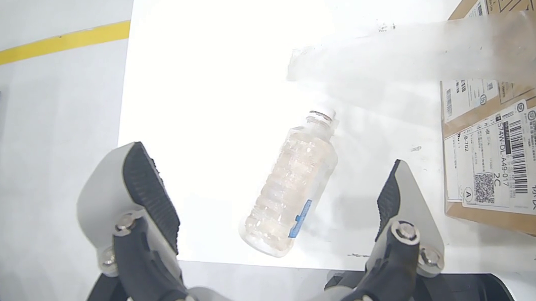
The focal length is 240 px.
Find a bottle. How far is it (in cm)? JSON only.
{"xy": [289, 192], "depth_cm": 26.2}
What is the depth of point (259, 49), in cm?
35.7
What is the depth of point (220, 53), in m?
0.367
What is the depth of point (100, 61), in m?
1.152
